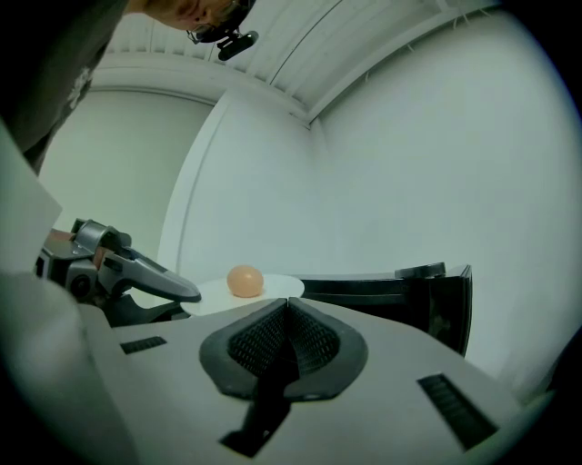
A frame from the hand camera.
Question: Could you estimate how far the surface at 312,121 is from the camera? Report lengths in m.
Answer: 1.413 m

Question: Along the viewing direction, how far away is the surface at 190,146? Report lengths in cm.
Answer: 86.6 cm

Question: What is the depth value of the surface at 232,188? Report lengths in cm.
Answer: 83.5 cm

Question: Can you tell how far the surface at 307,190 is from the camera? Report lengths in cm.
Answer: 114.8 cm

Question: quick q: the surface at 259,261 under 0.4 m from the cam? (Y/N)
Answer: N

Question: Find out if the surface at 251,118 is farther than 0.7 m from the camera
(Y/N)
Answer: Y

